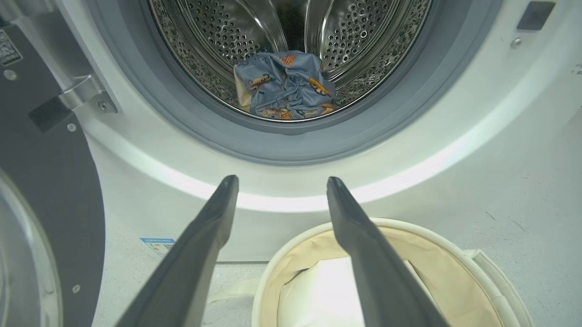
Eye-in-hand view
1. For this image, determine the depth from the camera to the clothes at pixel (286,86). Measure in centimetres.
Roughly 35.4 centimetres.
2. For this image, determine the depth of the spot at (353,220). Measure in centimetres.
Roughly 7.4 centimetres.
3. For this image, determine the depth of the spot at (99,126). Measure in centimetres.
Roughly 24.0 centimetres.
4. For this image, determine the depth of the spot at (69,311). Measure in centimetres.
Roughly 19.5 centimetres.
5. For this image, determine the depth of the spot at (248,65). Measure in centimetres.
Roughly 36.1 centimetres.
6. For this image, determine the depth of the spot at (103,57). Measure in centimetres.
Roughly 19.0 centimetres.
